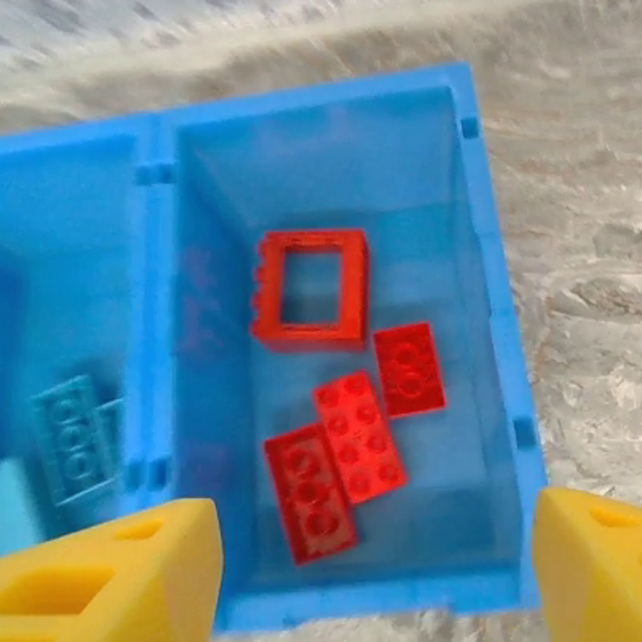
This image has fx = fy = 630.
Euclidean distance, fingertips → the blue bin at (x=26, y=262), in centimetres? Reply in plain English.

Close to 38cm.

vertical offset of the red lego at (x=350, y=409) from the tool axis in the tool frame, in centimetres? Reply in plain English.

It's 13cm down.

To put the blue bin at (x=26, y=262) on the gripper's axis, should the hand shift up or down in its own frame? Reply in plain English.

Move the gripper down.

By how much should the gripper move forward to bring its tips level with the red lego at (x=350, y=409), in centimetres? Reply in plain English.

20cm.

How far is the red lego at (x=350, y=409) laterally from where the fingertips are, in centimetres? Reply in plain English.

1cm to the left or so.

